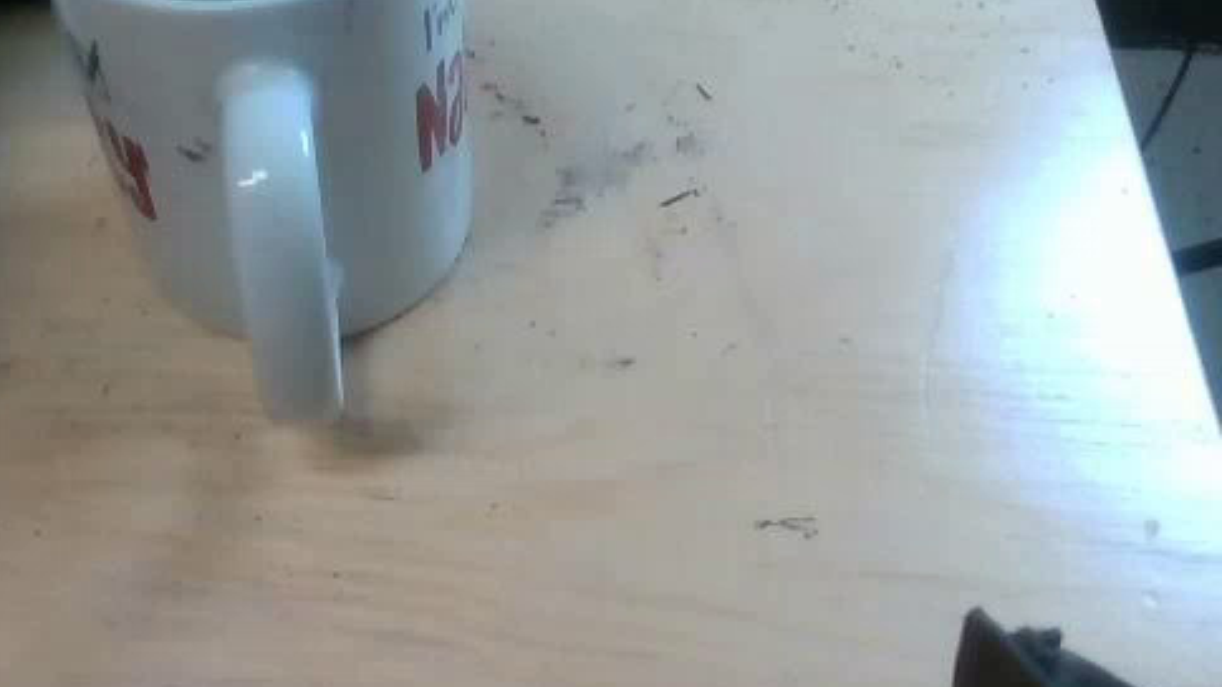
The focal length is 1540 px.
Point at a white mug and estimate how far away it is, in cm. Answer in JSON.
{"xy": [263, 89], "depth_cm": 27.4}
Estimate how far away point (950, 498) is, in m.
0.31
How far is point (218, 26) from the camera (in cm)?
27.2
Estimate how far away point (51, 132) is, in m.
0.39
